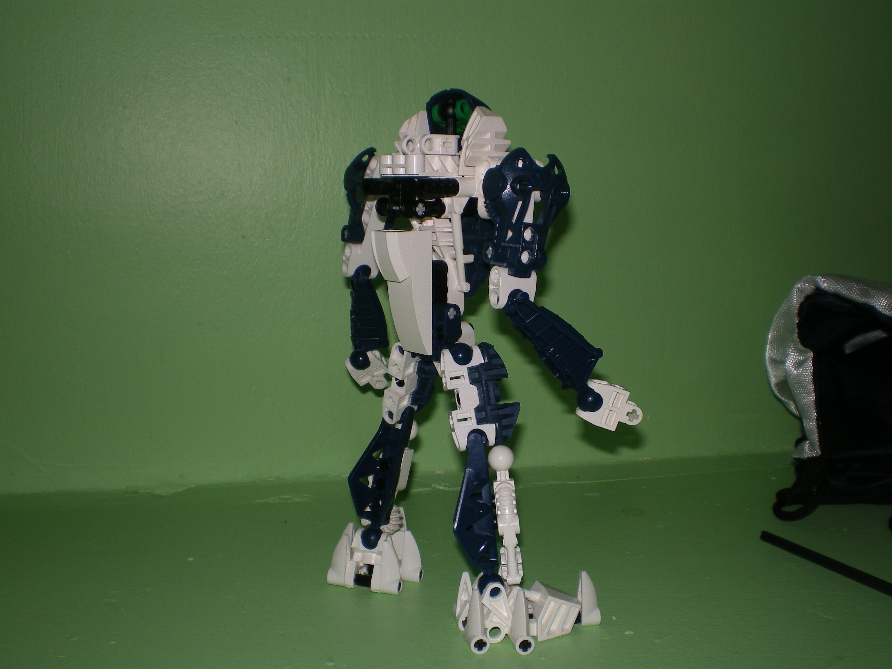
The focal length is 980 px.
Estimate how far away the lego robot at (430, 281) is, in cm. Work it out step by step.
Opposite edges: (499, 115), (478, 654)
Real size: about 22.5 cm
Size in the image = sqrt((499 - 478)^2 + (654 - 115)^2) = 539 px
Distance = focal length * real size / size in the image = 980 * 22.5 / 539 = 40.9 cm
